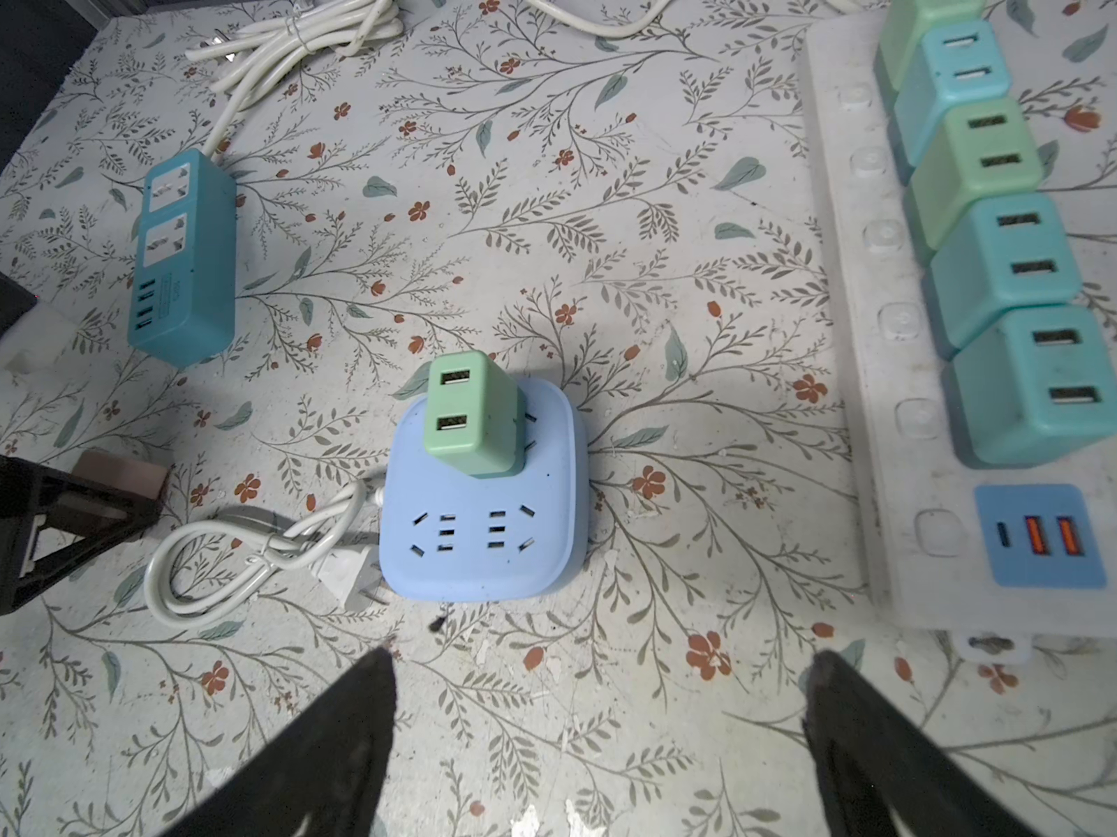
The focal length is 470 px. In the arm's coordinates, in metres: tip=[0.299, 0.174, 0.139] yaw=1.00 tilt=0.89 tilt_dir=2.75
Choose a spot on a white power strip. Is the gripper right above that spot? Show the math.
White power strip: at (930, 570)
Where the gripper would land: (657, 644)
Gap right in the picture ≈ 0.104 m
Gap up in the picture ≈ 0.024 m
Picture right, in the arm's axes = (cos(yaw), sin(yaw)) = (cos(1.00), sin(1.00)) = (0.540, 0.841)
Picture up, in the arm's axes = (-sin(yaw), cos(yaw)) = (-0.841, 0.540)
Move = gap right × picture right + gap up × picture up = 0.104 × (0.540, 0.841) + 0.024 × (-0.841, 0.540) = (0.036, 0.100) m
Goal = tip + move = (0.299, 0.174) + (0.036, 0.100) = (0.335, 0.274) m
Length of the move = √(0.036² + 0.100²) = 0.106 m
Lined up (within 0.02 m)? 0.106 ≥ 0.02, so no
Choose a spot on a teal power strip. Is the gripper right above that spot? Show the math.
Teal power strip: at (181, 312)
Where the gripper would land: (657, 644)
Gap right in the picture ≈ -0.294 m
Gap up in the picture ≈ 0.183 m
Picture right, in the arm's axes = (cos(yaw), sin(yaw)) = (cos(1.00), sin(1.00)) = (0.540, 0.841)
Picture up, in the arm's axes = (-sin(yaw), cos(yaw)) = (-0.841, 0.540)
Move = gap right × picture right + gap up × picture up = -0.294 × (0.540, 0.841) + 0.183 × (-0.841, 0.540) = (-0.313, -0.148) m
Goal = tip + move = (0.299, 0.174) + (-0.313, -0.148) = (-0.014, 0.026) m
Length of the move = √((-0.313)² + (-0.148)²) = 0.346 m
Lined up (within 0.02 m)? 0.346 ≥ 0.02, so no
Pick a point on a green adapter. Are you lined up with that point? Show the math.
Green adapter: at (475, 396)
Where the gripper would land: (657, 644)
Gap right in the picture ≈ -0.060 m
Gap up in the picture ≈ 0.085 m
Picture right, in the arm's axes = (cos(yaw), sin(yaw)) = (cos(1.00), sin(1.00)) = (0.540, 0.841)
Picture up, in the arm's axes = (-sin(yaw), cos(yaw)) = (-0.841, 0.540)
Move = gap right × picture right + gap up × picture up = -0.060 × (0.540, 0.841) + 0.085 × (-0.841, 0.540) = (-0.104, -0.005) m
Goal = tip + move = (0.299, 0.174) + (-0.104, -0.005) = (0.195, 0.169) m
Length of the move = √((-0.104)² + (-0.005)²) = 0.104 m
Lined up (within 0.02 m)? 0.104 ≥ 0.02, so no
